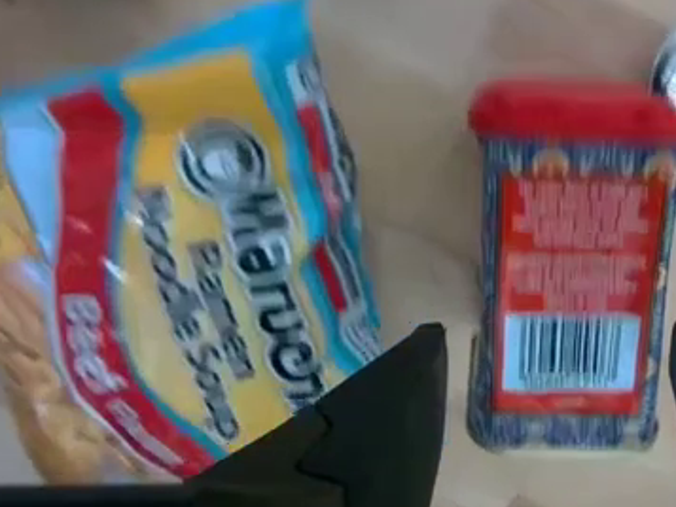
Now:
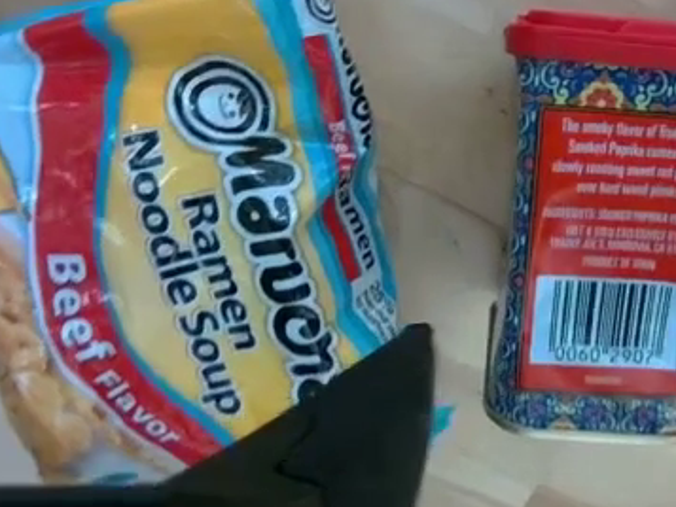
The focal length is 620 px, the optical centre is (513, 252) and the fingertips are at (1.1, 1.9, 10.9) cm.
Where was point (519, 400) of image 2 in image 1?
[496, 421]
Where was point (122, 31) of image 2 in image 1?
[135, 101]
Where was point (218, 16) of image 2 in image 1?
[222, 88]
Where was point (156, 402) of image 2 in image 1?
[163, 428]
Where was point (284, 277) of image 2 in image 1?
[279, 312]
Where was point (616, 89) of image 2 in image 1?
[562, 159]
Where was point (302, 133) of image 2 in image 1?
[295, 187]
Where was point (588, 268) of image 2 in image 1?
[549, 307]
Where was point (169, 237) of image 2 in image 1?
[176, 280]
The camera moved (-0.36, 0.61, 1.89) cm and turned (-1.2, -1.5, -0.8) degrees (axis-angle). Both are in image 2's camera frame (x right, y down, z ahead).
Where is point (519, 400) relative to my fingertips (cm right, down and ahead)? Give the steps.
In image 1: (496, 421)
Lens distortion: small
With the camera's turn undone = (496, 421) rotated by (1.2, 1.5, 0.8) degrees = (510, 407)
Parallax in x = 510 − 519 = -9 px, too small to triangulate
Depth ≈ 12.4 cm
Right of the camera = (x − centre x) × depth ÷ focal length = (519 − 513) × 12.4 ÷ 620 = 0.1 cm
Down from the camera = (y − centre y) × depth ÷ focal length = (400 − 252) × 12.4 ÷ 620 = 3.0 cm
Offset = (right, down, depth) − fingertips = (0.1, 3.0, 12.4) − (1.1, 1.9, 10.9) = (-1.0, 1.1, 1.5) cm
Is that point where the fingertips would close? maybe
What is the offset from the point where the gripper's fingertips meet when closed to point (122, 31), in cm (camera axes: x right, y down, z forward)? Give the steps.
In image 1: (135, 101)
Lens distortion: small
With the camera's turn undone = (135, 101) rotated by (1.2, 1.5, 0.8) degrees = (157, 85)
Parallax in y = 85 − 31 = 54 px
Pixels from centre = 85 − 252 = -167 px
Depth = (focal length × move down − pixels from centre × move ahead) ÷ parallax = (620 × 0.61 − (-167) × 1.89) ÷ 54 = (378.2 − (-315.63)) ÷ 54 = 693.83 ÷ 54 = 12.8 cm
Right of the camera ≈ -8.2 cm
Down from the camera ≈ -4.7 cm
Offset = (right, down, depth) − fingertips = (-8.2, -4.7, 12.8) − (1.1, 1.9, 10.9) = (-9.3, -6.6, 1.9) cm
Is that point where the fingertips would close? no
